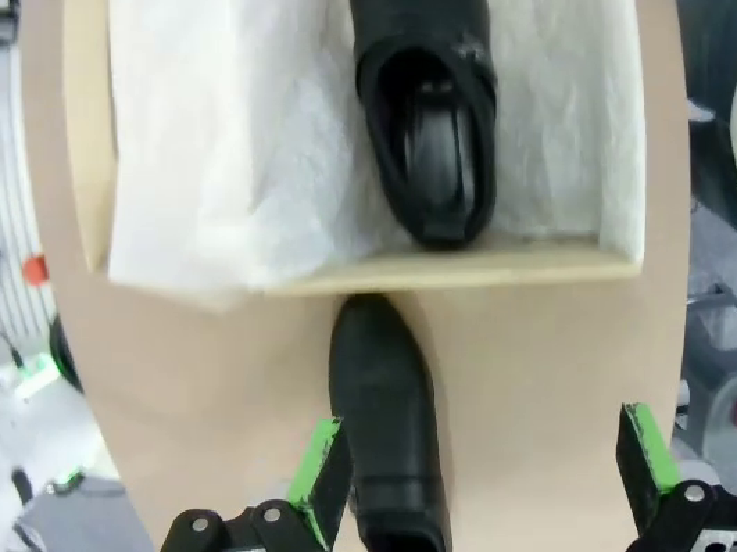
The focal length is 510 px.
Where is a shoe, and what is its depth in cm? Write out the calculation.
Pixel: (426, 78)
Endpoints: (357, 88), (494, 77)
Size in the image = sqrt((494 - 357)^2 + (88 - 77)^2) = 137 px
Actual size ≈ 6.8 cm
Distance from the camera = focal length * actual size / size in the image = 510 * 6.8 / 137 = 25.3 cm
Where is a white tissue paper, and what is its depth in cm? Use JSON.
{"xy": [247, 183], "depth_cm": 22.6}
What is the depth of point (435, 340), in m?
0.387
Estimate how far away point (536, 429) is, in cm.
39.8
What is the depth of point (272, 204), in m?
0.233
